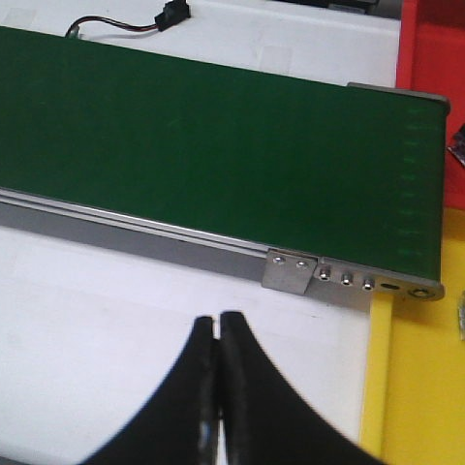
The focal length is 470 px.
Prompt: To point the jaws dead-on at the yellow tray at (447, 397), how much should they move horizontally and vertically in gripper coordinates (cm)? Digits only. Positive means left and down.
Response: [-15.8, 15.8]

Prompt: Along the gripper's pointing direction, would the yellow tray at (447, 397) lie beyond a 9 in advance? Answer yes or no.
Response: No.

